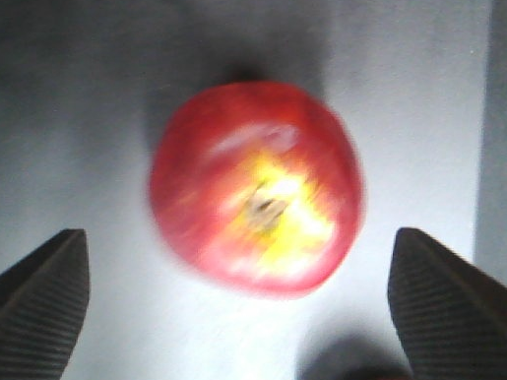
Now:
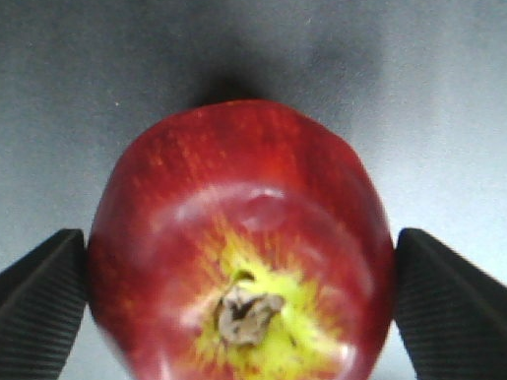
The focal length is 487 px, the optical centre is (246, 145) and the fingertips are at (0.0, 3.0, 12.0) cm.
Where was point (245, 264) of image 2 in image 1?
[266, 174]
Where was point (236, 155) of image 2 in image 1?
[262, 108]
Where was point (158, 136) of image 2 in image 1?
[206, 98]
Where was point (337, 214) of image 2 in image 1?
[327, 145]
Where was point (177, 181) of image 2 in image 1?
[221, 123]
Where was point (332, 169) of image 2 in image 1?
[324, 123]
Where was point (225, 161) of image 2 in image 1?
[255, 111]
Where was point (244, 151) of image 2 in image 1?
[267, 106]
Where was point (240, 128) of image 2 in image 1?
[264, 94]
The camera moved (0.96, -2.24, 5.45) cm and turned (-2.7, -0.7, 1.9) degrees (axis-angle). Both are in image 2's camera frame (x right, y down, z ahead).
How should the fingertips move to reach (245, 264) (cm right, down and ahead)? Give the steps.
Same point in image 1: (266, 174)
Lens distortion: small
Corrected for the turn = (266, 174) rotated by (2.7, 0.7, -1.9) degrees = (272, 150)
Parallax in y = 150 - 264 = -114 px
Pixels from centre = 150 - 145 = 5 px
Depth = (focal length * move down - pixels from centre * move ahead) / parallax = (487 * (-2.24) - 5 * 5.45) / (-114) = (-1090.88 - 27.25) / (-114) = -1118.13 / (-114) = 9.8 cm
Right of the camera = (x - centre x) * depth / focal length = (245 - 246) * 9.8 / 487 = 0.0 cm
Down from the camera = (y - centre y) * depth / focal length = (264 - 145) * 9.8 / 487 = 2.4 cm
From the fingertips = (right, down, depth) - fingertips = (0.0, 2.4, 9.8) - (0.0, 3.0, 12.0) = (0.0, -0.6, -2.2) cm
Would closing now pinch that exact spot? maybe
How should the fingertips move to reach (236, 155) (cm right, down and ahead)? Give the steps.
Same point in image 1: (262, 108)
Lens distortion: small
Corrected for the turn = (262, 108) rotated by (2.7, 0.7, -1.9) degrees = (266, 84)
Parallax in y = 84 - 155 = -71 px
Pixels from centre = 84 - 145 = -61 px
Depth = (focal length * move down - pixels from centre * move ahead) / parallax = (487 * (-2.24) - (-61) * 5.45) / (-71) = (-1090.88 - (-332.45)) / (-71) = -758.43 / (-71) = 10.7 cm
Right of the camera = (x - centre x) * depth / focal length = (236 - 246) * 10.7 / 487 = -0.2 cm
Down from the camera = (y - centre y) * depth / focal length = (155 - 145) * 10.7 / 487 = 0.2 cm
From the fingertips = (right, down, depth) - fingertips = (-0.2, 0.2, 10.7) - (0.0, 3.0, 12.0) = (-0.2, -2.8, -1.3) cm
Would closing now pinch that exact spot? no
